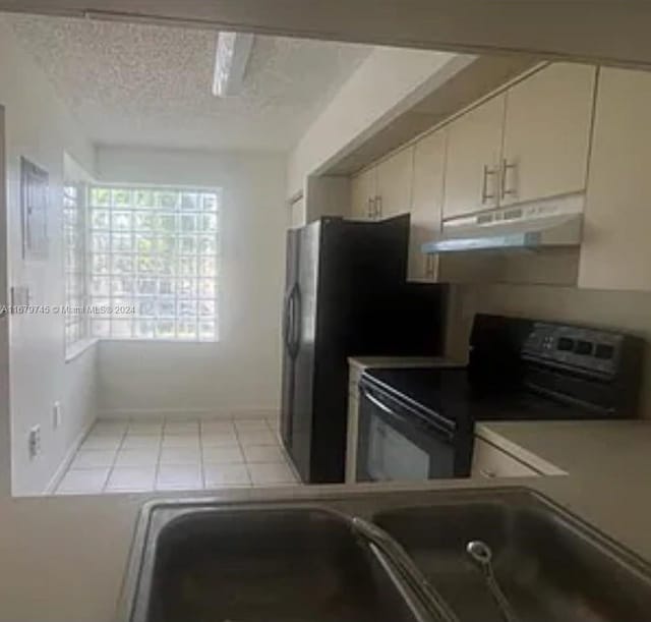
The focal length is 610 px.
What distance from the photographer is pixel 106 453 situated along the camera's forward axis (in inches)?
171

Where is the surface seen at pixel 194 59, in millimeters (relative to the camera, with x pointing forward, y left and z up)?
(2902, 619, 1191)

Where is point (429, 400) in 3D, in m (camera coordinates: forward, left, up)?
(2.08, -0.35, -0.30)

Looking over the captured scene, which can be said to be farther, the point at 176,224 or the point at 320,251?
the point at 176,224

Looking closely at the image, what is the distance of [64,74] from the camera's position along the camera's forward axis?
3238mm

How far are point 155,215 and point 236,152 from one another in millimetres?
890

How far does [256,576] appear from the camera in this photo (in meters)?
1.08

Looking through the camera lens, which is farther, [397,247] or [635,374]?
[397,247]

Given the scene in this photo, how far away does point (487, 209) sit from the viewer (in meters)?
2.30

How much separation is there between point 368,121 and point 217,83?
35.1 inches

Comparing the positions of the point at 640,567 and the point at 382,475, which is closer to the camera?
the point at 640,567

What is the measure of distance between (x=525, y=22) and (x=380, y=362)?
213 cm

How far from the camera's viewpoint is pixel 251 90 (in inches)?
134

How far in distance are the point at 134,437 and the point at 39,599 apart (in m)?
4.17

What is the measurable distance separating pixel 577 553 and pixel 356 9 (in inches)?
38.5

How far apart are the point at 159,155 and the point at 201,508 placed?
4561 millimetres

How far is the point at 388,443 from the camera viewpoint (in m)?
2.39

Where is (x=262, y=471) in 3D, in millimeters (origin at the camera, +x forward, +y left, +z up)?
(4070, 416, -1068)

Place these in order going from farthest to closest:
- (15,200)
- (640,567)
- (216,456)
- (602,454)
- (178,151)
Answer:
1. (178,151)
2. (216,456)
3. (15,200)
4. (602,454)
5. (640,567)

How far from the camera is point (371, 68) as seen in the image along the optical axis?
109 inches

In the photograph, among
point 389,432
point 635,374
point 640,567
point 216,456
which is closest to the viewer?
point 640,567

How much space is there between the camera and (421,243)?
3.04 metres

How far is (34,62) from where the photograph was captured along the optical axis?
3066 mm
